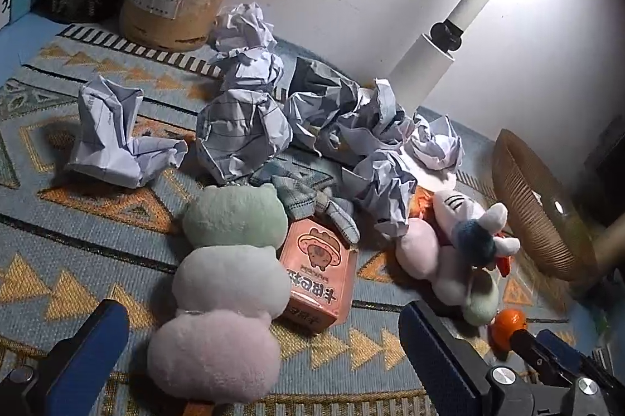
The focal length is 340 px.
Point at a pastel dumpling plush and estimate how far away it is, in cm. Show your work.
Pixel: (232, 214)
Edges: (184, 214), (286, 216)
Size in the image = √((286 - 184)² + (216 - 214)²) = 102 px
Physical size ≈ 5.2 cm
Depth = focal length × physical size / size in the image = 340 × 5.2 / 102 = 17.3 cm
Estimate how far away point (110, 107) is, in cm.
17.9
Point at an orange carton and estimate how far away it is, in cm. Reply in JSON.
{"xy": [319, 265], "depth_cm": 18.5}
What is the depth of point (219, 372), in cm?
11.6
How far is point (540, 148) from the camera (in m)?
0.47
